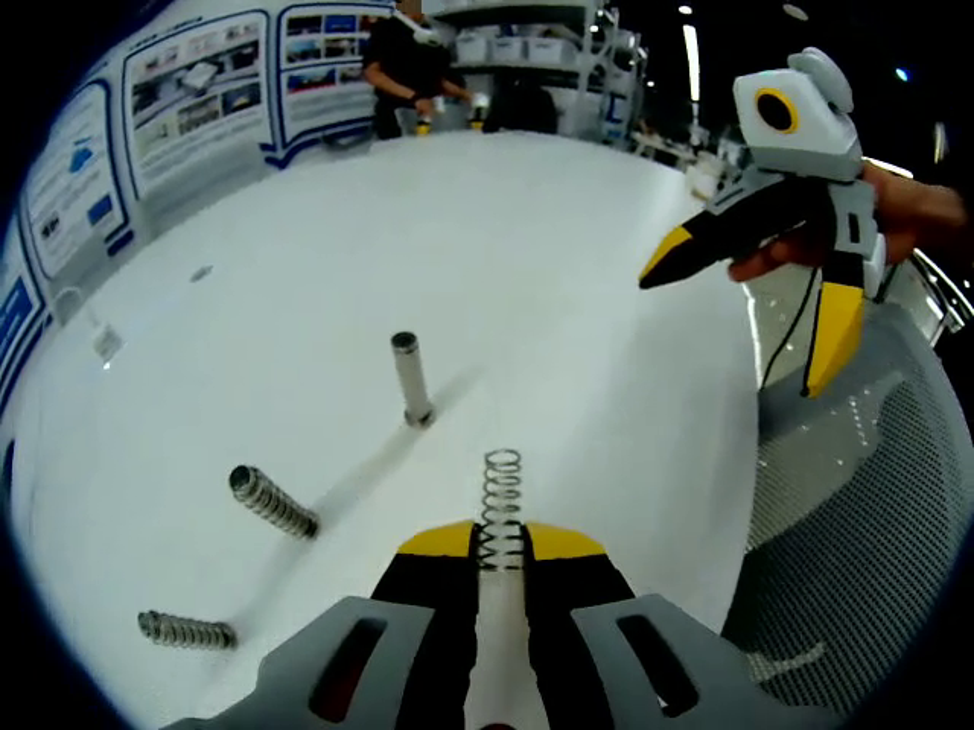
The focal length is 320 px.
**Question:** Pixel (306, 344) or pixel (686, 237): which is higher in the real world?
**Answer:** pixel (686, 237)

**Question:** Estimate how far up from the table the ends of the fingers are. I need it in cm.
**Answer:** about 2.4 centimetres

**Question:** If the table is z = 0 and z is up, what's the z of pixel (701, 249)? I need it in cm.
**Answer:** about 9.1 centimetres

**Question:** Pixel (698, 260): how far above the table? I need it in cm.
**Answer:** about 8.4 centimetres

